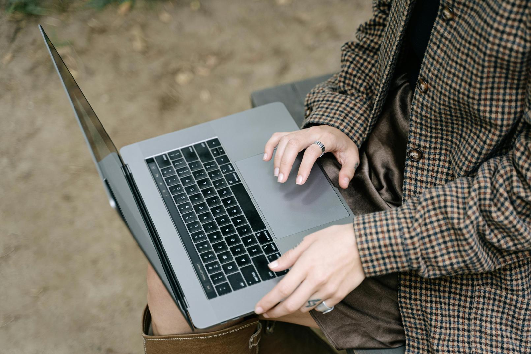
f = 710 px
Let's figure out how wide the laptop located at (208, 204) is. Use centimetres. I'd estimate 29.3 centimetres.
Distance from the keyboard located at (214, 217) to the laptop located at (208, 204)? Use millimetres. It comes to 26 millimetres.
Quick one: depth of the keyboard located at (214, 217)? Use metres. 0.999 metres or so.
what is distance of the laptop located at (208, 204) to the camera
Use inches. Roughly 39.9 inches.
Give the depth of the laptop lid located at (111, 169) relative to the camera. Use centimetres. That's 92.2 centimetres.
